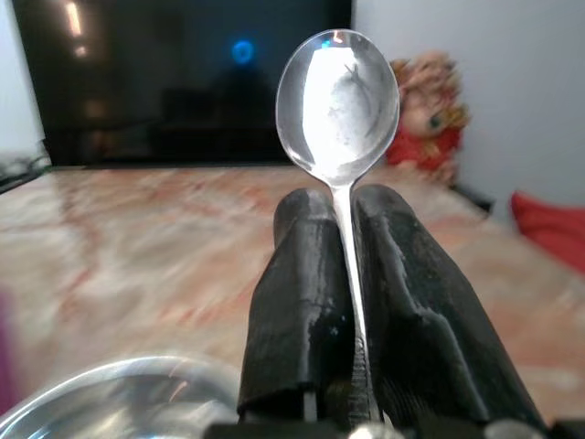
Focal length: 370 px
Question: Which object, the spot at pixel <274, 256> or the spot at pixel <351, 182>, has more distance to the camera?
Answer: the spot at pixel <351, 182>

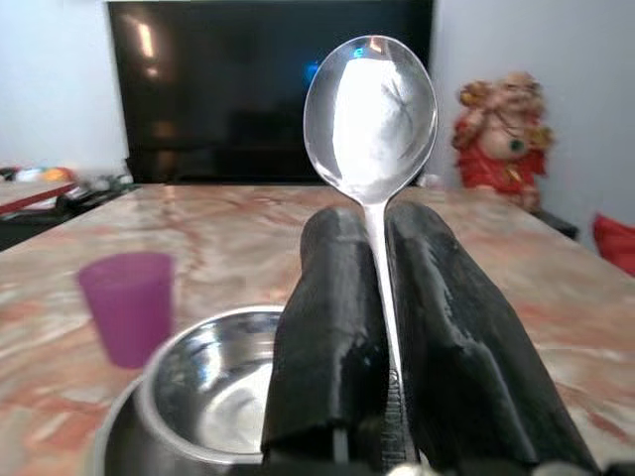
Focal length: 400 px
Question: Which object, the spot at pixel <80, 342> or the spot at pixel <400, 69>, has more distance to the camera?
Answer: the spot at pixel <80, 342>

